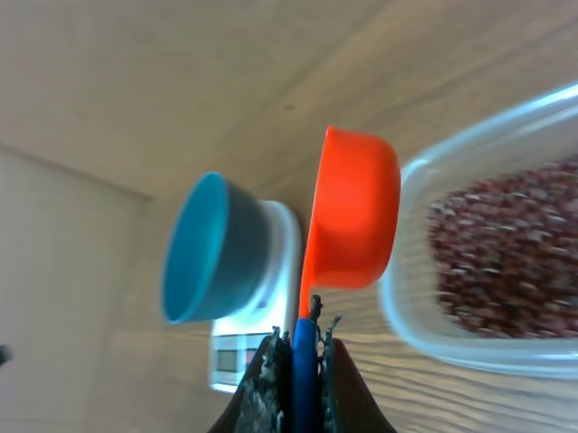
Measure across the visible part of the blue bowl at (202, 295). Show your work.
Physical span ≈ 13.7 cm
Edges: (197, 321), (238, 187)
Span in the image = √((238 − 197)² + (321 − 187)²) = 140 px
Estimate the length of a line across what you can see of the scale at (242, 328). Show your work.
Physical span ≈ 21.2 cm
Edges: (227, 392), (295, 219)
Span in the image = √((295 − 227)² + (392 − 219)²) = 186 px
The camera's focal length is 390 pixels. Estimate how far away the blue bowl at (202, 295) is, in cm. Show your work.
Depth = focal length × physical span ÷ span in the image = 390 × 13.7 ÷ 140 = 38.2 cm
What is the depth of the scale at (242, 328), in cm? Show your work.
Depth = focal length × physical span ÷ span in the image = 390 × 21.2 ÷ 186 = 44.5 cm
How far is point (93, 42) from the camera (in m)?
0.573
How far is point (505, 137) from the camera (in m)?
0.199
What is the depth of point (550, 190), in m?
0.207
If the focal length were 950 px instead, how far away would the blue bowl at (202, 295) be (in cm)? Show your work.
Depth = focal length × physical span ÷ span in the image = 950 × 13.7 ÷ 140 = 93.0 cm
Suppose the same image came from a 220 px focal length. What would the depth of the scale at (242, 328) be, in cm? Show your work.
Depth = focal length × physical span ÷ span in the image = 220 × 21.2 ÷ 186 = 25.1 cm
